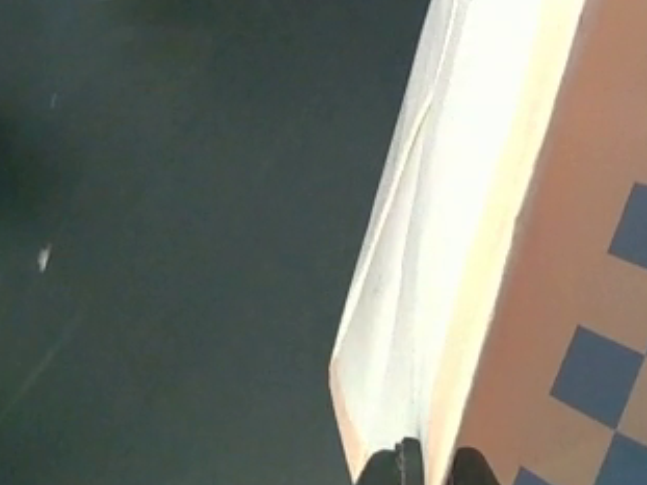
distance from camera to the spot at [281, 138] (centimetres)? Answer: Approx. 31 cm.
What is the depth value of the spot at [23, 200] (centimetres)? Answer: Approx. 40 cm.
From the camera, how far is the spot at [248, 384] (centimetres)? Answer: Approx. 28 cm.
How far off is the spot at [21, 109] from whoever took this picture (centimetres)? Answer: Approx. 44 cm.
